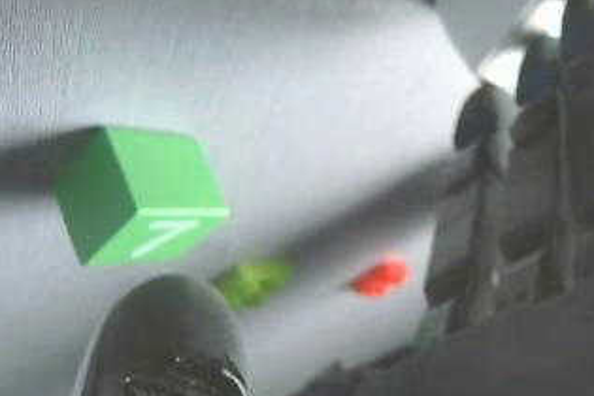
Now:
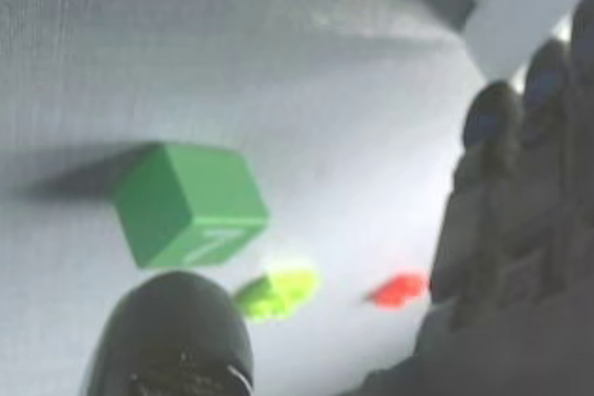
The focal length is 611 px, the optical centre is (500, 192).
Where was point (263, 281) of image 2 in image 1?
[230, 274]
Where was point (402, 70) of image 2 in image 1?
[371, 47]
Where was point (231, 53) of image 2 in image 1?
[173, 27]
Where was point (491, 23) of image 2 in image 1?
out of view
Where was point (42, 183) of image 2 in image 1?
out of view
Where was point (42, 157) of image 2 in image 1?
out of view
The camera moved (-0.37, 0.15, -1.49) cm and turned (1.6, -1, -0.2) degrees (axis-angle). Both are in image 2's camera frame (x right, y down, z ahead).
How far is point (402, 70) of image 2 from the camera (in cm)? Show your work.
Same point in image 1: (371, 47)
Lens distortion: small
Without the rotation = (371, 47) rotated by (-1.6, 1, 0.2) degrees = (383, 65)
Parallax in x = 383 - 402 = -19 px
Pixels from centre = 383 - 500 = -117 px
Depth = (focal length * move right - pixels from centre * move ahead) / parallax = (611 * (-0.37) - (-117) * (-1.49)) / (-19) = (-226.07 - 174.33) / (-19) = -400.4 / (-19) = 21.1 cm
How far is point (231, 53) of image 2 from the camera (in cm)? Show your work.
Same point in image 1: (173, 27)
Lens distortion: small
Without the rotation = (173, 27) rotated by (-1.6, 1, 0.2) degrees = (189, 45)
Parallax in x = 189 - 231 = -42 px
Pixels from centre = 189 - 500 = -311 px
Depth = (focal length * move right - pixels from centre * move ahead) / parallax = (611 * (-0.37) - (-311) * (-1.49)) / (-42) = (-226.07 - 463.39) / (-42) = -689.46 / (-42) = 16.4 cm
